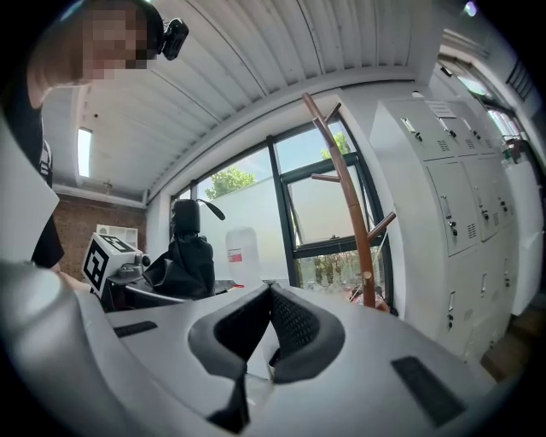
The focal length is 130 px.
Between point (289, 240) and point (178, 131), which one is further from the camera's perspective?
point (178, 131)

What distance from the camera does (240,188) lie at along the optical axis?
1.705 meters

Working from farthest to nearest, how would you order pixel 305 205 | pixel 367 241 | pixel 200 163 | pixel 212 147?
pixel 200 163
pixel 212 147
pixel 305 205
pixel 367 241

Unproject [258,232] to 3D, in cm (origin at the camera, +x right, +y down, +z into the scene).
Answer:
(-16.8, 15.2, 149.6)

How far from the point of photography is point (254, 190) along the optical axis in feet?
5.176

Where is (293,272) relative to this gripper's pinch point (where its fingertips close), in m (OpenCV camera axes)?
(0.218, 0.468, 1.096)

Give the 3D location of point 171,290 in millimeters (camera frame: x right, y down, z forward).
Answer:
(-117, 82, 115)

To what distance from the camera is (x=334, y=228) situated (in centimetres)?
127.8

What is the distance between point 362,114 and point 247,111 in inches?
49.91

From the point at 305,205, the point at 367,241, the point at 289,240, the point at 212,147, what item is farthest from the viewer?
the point at 212,147

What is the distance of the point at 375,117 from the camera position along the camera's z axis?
58.1 centimetres

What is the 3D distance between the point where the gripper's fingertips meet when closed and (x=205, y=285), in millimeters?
90

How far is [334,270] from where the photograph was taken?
1.164m

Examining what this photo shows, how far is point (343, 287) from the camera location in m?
1.127

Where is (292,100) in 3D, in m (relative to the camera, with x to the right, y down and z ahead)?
(0.227, -1.370, 1.159)

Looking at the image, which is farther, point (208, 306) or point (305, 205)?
point (305, 205)

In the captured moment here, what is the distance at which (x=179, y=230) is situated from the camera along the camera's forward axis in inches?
5.84

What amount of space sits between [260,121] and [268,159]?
47.2 centimetres

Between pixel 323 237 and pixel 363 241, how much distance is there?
1100 mm

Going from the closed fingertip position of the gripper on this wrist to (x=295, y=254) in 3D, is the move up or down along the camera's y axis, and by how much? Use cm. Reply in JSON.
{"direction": "down", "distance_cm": 29.5}

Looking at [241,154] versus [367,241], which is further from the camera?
[241,154]

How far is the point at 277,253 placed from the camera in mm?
1364

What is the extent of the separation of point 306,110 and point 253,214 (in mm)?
1404

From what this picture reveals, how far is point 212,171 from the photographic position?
1983 mm

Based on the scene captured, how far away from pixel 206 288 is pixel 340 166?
0.402 meters

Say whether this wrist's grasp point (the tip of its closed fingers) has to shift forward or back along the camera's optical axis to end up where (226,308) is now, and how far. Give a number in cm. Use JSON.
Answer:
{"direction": "back", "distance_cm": 4.1}

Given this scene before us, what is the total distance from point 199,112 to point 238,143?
679 mm
